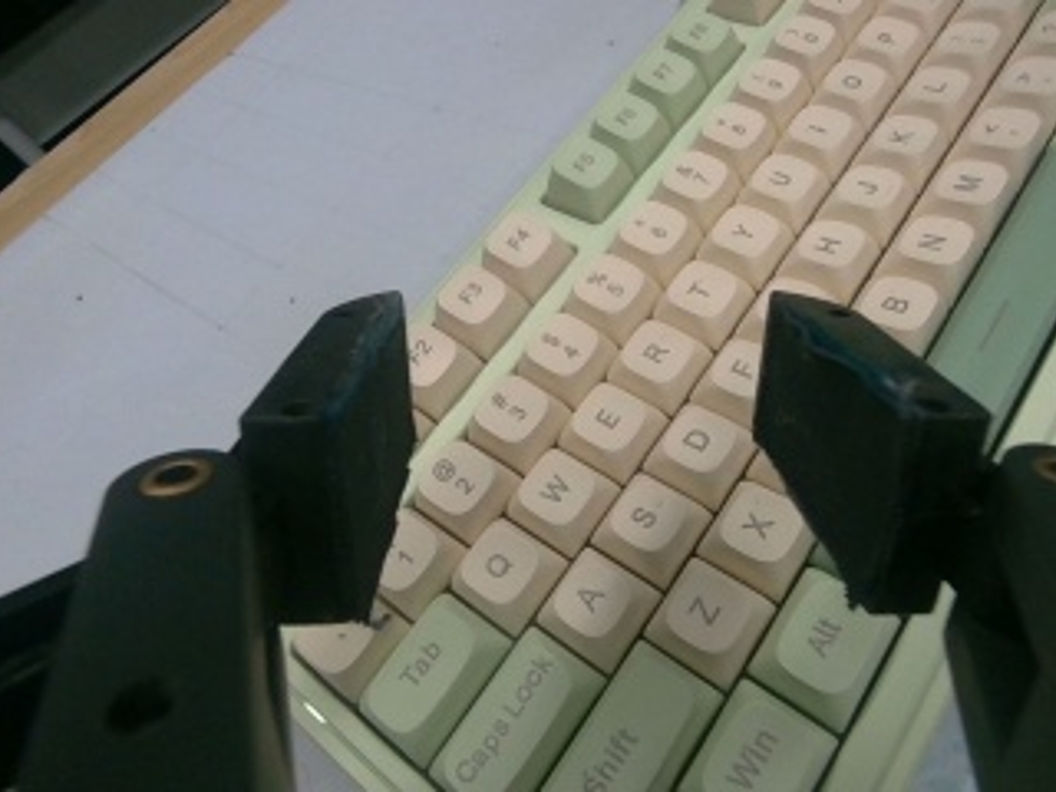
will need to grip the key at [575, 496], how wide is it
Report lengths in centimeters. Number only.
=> 1.7
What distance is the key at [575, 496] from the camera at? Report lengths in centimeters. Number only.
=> 14.4
